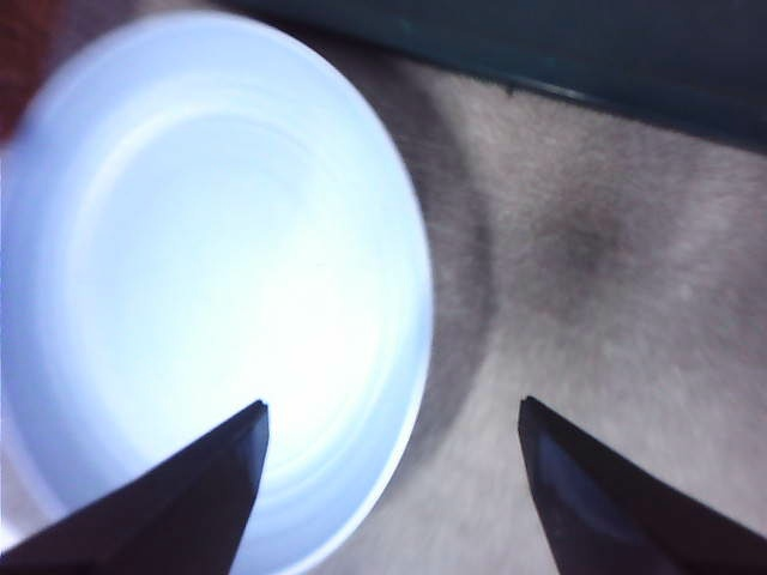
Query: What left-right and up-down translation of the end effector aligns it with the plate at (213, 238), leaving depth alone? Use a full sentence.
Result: Aligning the claw with the plate in the gripper frame takes 2.8 inches to the left and 0.5 inches up.
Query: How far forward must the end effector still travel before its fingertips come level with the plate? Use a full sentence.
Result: Along the tool axis, the plate sits beyond the tool tip by 4.0 inches.
